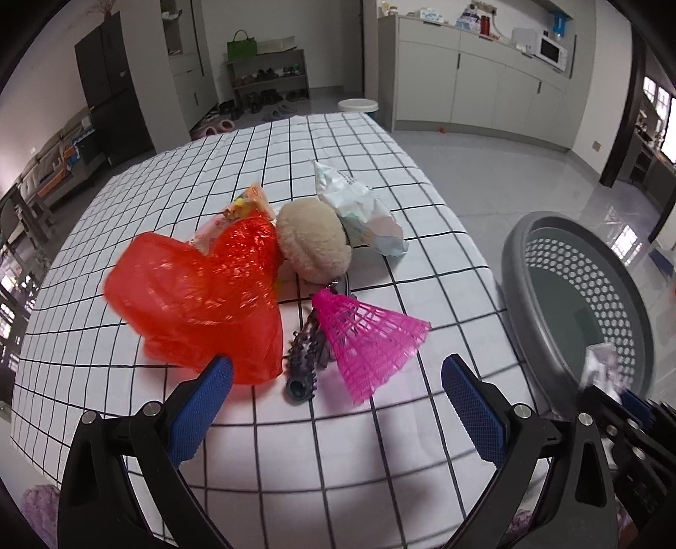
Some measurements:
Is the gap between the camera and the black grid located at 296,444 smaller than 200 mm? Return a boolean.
true
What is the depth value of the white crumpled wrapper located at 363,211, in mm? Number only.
181
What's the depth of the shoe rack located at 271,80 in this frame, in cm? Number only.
196.7
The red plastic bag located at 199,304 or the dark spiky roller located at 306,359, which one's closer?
red plastic bag
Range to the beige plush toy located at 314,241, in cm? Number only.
16.4
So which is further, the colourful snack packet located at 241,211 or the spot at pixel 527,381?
colourful snack packet located at 241,211
